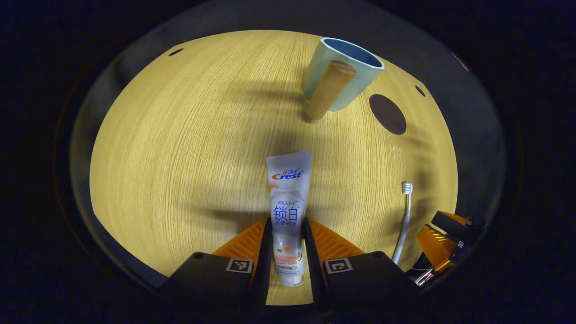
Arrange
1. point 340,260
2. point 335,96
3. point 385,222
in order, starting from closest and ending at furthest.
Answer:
1. point 340,260
2. point 335,96
3. point 385,222

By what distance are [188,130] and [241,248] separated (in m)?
0.174

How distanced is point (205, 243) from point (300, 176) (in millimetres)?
148

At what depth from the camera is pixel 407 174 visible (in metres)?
0.183

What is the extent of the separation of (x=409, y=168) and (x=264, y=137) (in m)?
0.247

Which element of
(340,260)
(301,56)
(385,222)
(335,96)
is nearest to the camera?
(340,260)

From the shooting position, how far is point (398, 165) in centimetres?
18.4

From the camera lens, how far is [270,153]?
163mm

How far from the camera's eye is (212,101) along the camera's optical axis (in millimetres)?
170

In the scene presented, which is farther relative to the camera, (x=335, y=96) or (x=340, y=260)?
(x=335, y=96)

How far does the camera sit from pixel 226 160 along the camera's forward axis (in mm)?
155

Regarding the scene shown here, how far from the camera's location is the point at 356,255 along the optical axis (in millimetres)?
68

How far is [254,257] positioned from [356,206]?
13.8cm

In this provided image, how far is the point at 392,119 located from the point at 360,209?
0.195 metres

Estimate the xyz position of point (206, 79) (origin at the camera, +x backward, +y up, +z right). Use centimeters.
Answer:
(-17.9, 16.9, -14.1)

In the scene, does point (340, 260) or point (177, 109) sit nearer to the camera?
point (340, 260)

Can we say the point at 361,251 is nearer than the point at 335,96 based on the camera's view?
Yes

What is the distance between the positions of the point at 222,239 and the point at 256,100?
0.683 feet

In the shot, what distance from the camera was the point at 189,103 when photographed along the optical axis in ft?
0.544

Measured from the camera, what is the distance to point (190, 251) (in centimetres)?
12.4

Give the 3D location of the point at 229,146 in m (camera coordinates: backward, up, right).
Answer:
(-0.159, 0.024, -0.068)

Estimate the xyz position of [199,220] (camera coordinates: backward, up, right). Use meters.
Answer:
(-0.136, -0.075, -0.105)

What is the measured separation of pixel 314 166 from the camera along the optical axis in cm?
16.5
